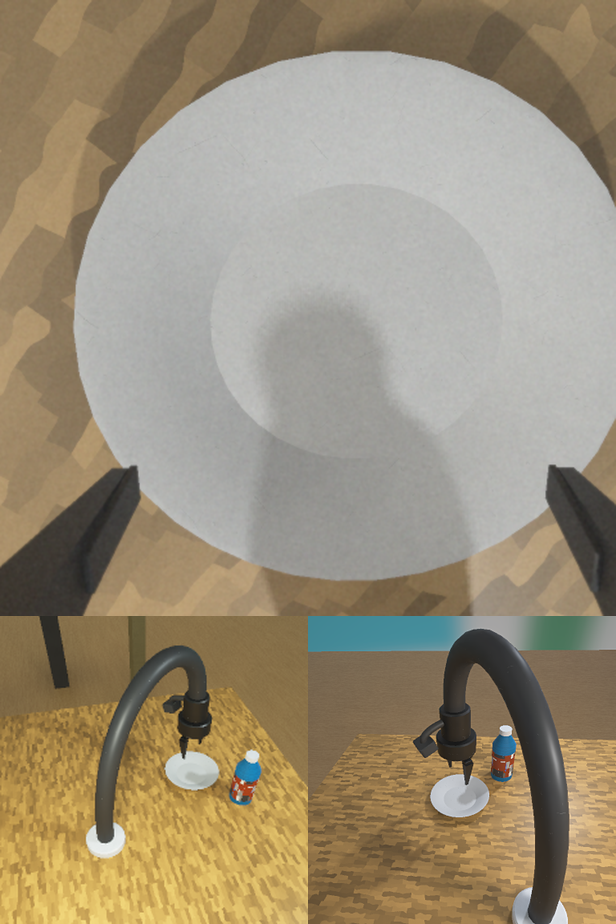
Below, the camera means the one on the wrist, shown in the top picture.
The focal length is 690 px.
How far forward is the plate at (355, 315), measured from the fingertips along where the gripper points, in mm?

85 mm more.

